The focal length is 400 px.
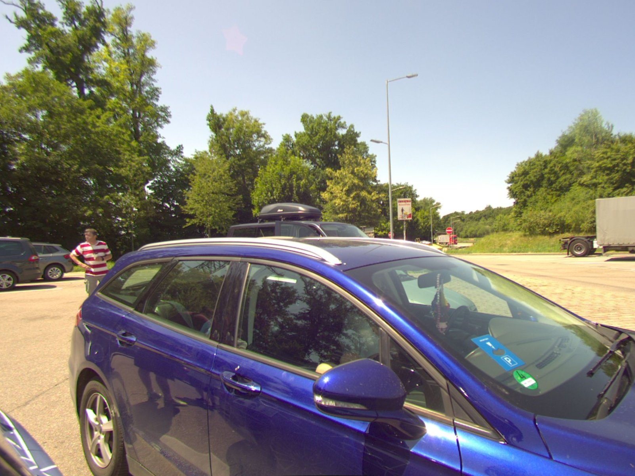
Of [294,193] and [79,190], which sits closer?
[79,190]

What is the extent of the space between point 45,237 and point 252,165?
28.1m

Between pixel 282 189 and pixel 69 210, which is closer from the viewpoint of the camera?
pixel 69 210

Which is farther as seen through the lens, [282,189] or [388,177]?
[282,189]

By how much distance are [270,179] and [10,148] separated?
59.4 ft

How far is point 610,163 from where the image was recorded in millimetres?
35068

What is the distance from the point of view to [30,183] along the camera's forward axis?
956 inches

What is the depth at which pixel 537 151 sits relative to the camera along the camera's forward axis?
47.2 m

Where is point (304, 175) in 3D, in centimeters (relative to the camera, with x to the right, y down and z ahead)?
(-117, -558, 3631)

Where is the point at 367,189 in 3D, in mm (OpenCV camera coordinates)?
(3098, -2893, 24161)

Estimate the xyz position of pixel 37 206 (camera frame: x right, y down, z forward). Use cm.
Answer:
(-1667, -184, 2418)

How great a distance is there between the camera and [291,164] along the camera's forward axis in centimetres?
3545

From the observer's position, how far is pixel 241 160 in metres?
47.9

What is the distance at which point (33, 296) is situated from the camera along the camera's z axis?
38.8 ft

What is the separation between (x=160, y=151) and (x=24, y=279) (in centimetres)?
2612

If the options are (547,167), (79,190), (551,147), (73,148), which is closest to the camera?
(79,190)

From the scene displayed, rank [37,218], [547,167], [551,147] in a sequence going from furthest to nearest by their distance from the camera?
[551,147] > [547,167] > [37,218]

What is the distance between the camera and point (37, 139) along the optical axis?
91.2 feet

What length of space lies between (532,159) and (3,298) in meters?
52.7

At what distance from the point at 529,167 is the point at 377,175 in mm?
32092

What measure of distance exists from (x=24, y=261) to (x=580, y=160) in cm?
5306

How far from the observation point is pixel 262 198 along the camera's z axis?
3475cm

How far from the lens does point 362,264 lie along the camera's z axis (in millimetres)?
2511
